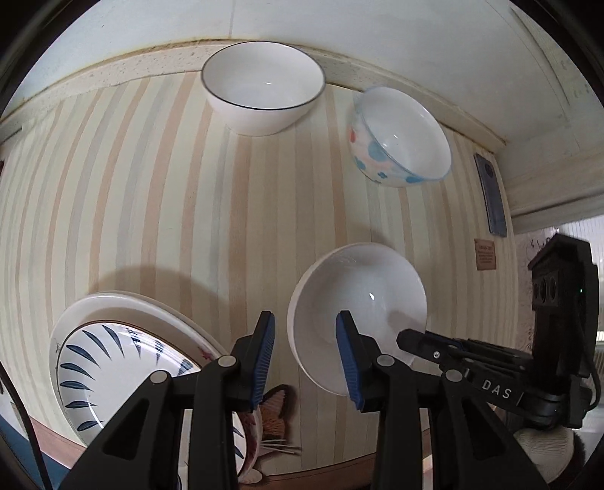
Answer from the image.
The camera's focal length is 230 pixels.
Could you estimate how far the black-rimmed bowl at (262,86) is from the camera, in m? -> ~0.216 m
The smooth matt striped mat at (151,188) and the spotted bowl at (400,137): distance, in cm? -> ~30.9 cm
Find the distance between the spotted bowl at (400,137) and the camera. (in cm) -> ~26.9 cm
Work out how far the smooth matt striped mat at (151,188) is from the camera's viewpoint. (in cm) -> ~19.0 cm
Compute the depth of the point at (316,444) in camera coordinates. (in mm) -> ~205 mm
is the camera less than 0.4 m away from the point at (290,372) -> yes
